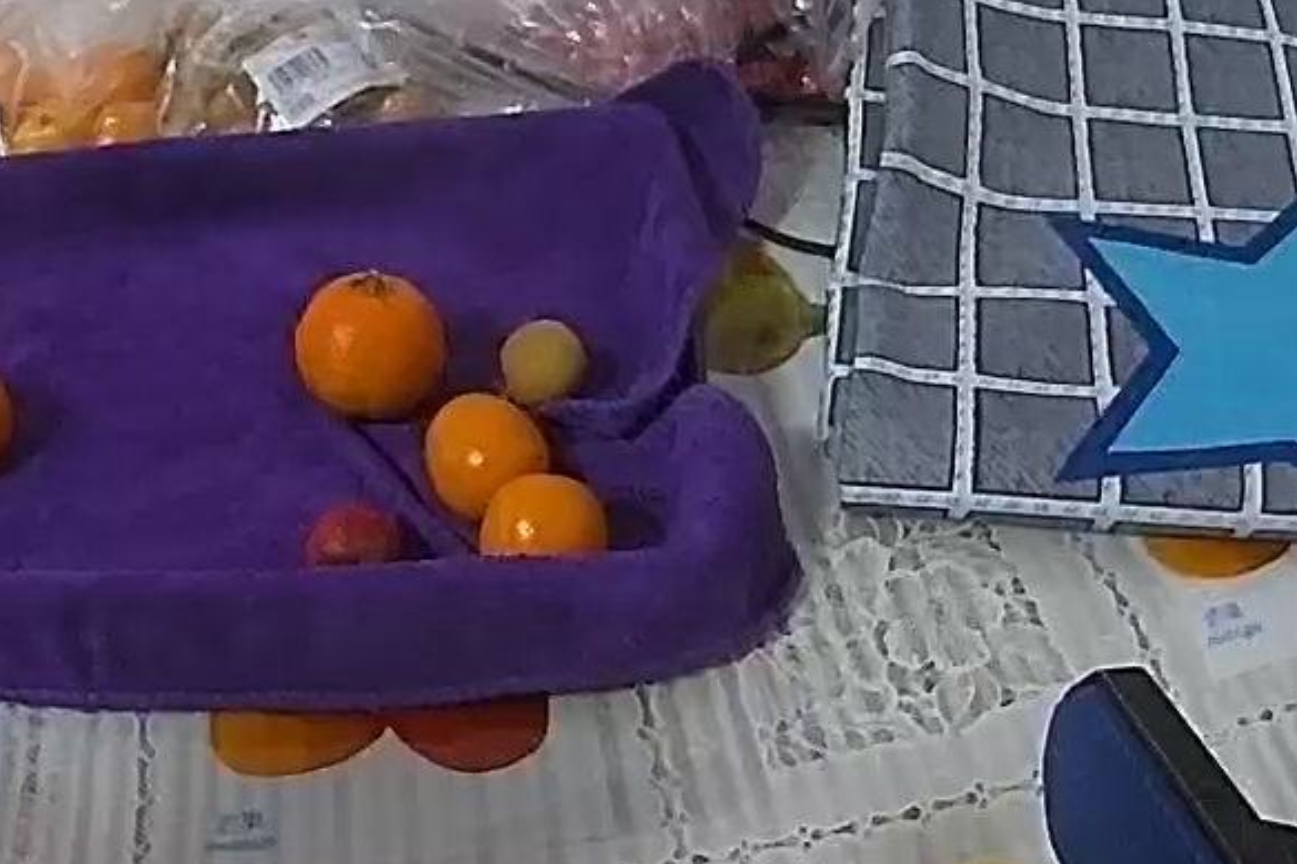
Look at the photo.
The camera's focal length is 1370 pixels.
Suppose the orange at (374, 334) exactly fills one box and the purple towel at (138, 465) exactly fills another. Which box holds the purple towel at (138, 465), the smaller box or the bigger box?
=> the bigger box
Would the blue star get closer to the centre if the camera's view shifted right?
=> yes
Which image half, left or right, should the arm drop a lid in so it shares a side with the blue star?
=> right
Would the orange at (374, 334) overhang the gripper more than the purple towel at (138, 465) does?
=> no
